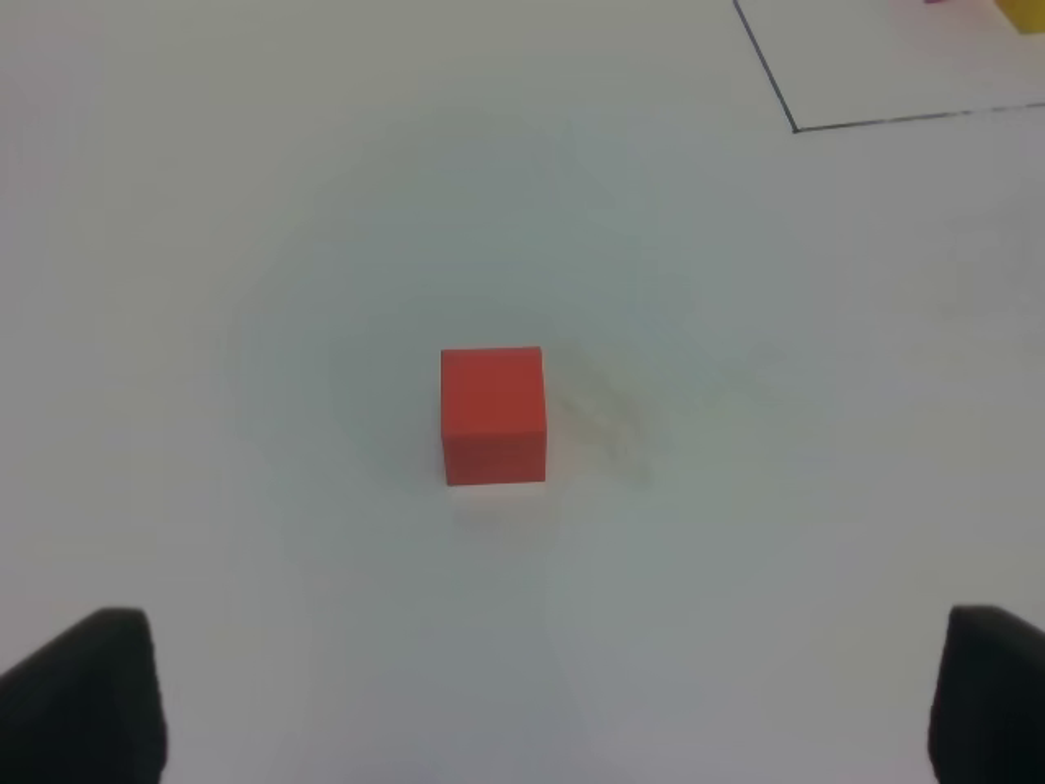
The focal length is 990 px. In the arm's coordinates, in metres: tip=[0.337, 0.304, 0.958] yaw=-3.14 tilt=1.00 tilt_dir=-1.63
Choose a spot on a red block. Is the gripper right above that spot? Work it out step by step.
Red block: pixel (492, 417)
Spot straight below the gripper: below the picture
Gap right in the picture ≈ -0.001 m
Gap up in the picture ≈ 0.151 m
Picture right, in the arm's axes = (cos(yaw), sin(yaw)) = (cos(-3.14), sin(-3.14)) = (-1.000, -0.002)
Picture up, in the arm's axes = (-sin(yaw), cos(yaw)) = (0.002, -1.000)
Move = gap right × picture right + gap up × picture up = -0.001 × (-1.000, -0.002) + 0.151 × (0.002, -1.000) = (0.001, -0.151) m
Target = tip + move = (0.337, 0.304) + (0.001, -0.151) = (0.338, 0.153) m
Distance to move = √(0.001² + (-0.151)²) = 0.151 m
Lined up (within 0.02 m)? 0.151 ≥ 0.02, so no
